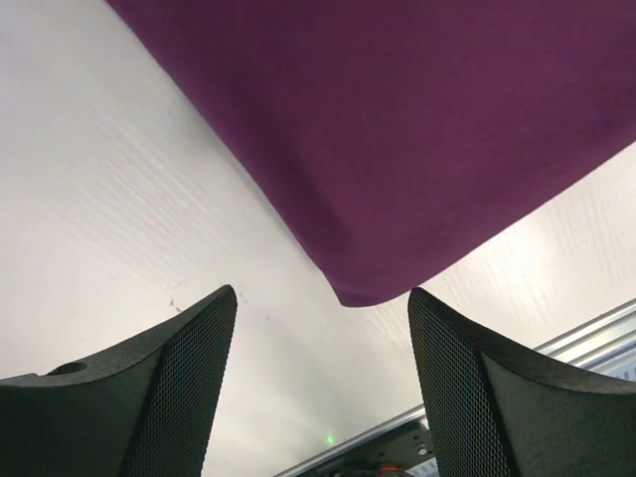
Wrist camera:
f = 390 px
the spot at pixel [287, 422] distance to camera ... 36.0 cm
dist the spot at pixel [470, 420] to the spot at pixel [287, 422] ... 31.0 cm
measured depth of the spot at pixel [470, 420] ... 8.6 cm
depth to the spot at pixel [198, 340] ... 10.4 cm
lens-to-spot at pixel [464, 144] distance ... 18.6 cm
